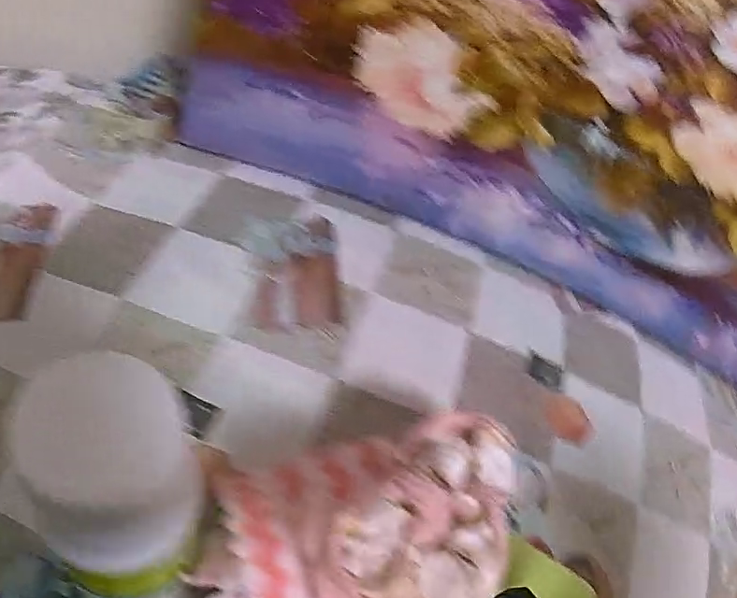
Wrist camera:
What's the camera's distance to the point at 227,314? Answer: Depth: 305 mm.
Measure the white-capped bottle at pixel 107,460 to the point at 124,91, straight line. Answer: Approximately 365 mm.
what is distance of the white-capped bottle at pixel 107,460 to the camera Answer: Somewhere near 131 mm.
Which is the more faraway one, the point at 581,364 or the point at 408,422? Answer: Probably the point at 581,364.
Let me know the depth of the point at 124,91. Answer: It's about 405 mm away.
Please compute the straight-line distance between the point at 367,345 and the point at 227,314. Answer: Best guess: 77 mm.
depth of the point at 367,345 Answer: About 313 mm.
